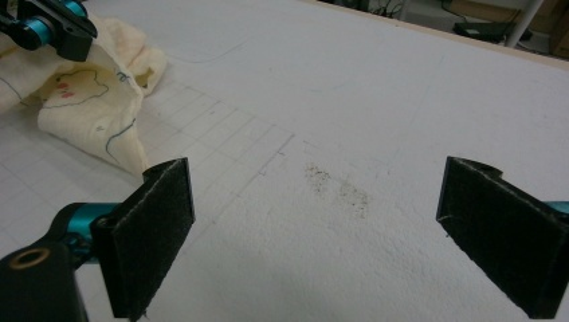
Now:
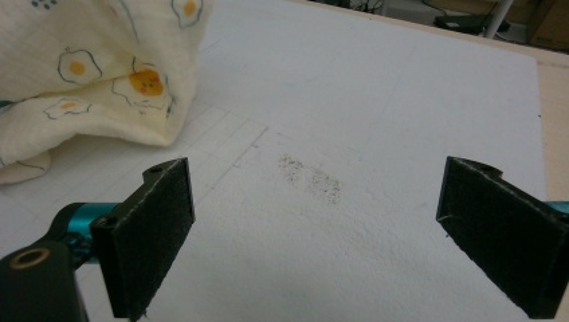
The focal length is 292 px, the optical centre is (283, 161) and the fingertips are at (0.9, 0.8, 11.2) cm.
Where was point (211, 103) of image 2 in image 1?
[236, 107]
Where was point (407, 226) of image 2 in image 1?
[438, 246]
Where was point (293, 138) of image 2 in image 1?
[319, 147]
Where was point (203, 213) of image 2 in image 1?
[228, 222]
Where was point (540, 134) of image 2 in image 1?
out of view
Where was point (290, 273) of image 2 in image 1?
[318, 289]
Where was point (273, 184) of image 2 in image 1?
[299, 194]
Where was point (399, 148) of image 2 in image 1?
[428, 162]
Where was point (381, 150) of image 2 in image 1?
[410, 164]
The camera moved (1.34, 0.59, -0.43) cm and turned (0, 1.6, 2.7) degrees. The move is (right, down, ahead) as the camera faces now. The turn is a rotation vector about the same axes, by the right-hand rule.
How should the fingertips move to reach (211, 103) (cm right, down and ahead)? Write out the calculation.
Match in image 1: (236, 107)
Lens distortion: small
With the camera's turn undone = (236, 107) rotated by (0, -1.6, -2.7) degrees = (225, 109)
Disparity in x = 225 - 211 = 14 px
Pixels from centre = 225 - 283 = -58 px
Depth = (focal length * move right - pixels from centre * move ahead) / disparity = (292 * 1.34 - (-58) * (-0.43)) / 14 = (391.28 - 24.94) / 14 = 366.34 / 14 = 26.2 cm
Right of the camera = (x - centre x) * depth / focal length = (211 - 283) * 26.2 / 292 = -6.5 cm
Down from the camera = (y - centre y) * depth / focal length = (103 - 161) * 26.2 / 292 = -5.2 cm
Offset = (right, down, depth) - fingertips = (-6.5, -5.2, 26.2) - (0.9, 0.8, 11.2) = (-7.4, -6.0, 15.0) cm
Between the fingers? no
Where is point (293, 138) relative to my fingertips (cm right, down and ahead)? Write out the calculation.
Match in image 1: (319, 147)
Lens distortion: small
With the camera's turn undone = (319, 147) rotated by (0, -1.6, -2.7) degrees = (310, 146)
Disparity in x = 310 - 293 = 17 px
Pixels from centre = 310 - 283 = 27 px
Depth = (focal length * move right - pixels from centre * move ahead) / disparity = (292 * 1.34 - 27 * (-0.43)) / 17 = (391.28 - (-11.61)) / 17 = 402.89 / 17 = 23.7 cm
Right of the camera = (x - centre x) * depth / focal length = (293 - 283) * 23.7 / 292 = 0.8 cm
Down from the camera = (y - centre y) * depth / focal length = (138 - 161) * 23.7 / 292 = -1.9 cm
Offset = (right, down, depth) - fingertips = (0.8, -1.9, 23.7) - (0.9, 0.8, 11.2) = (-0.1, -2.7, 12.5) cm
Between the fingers? no
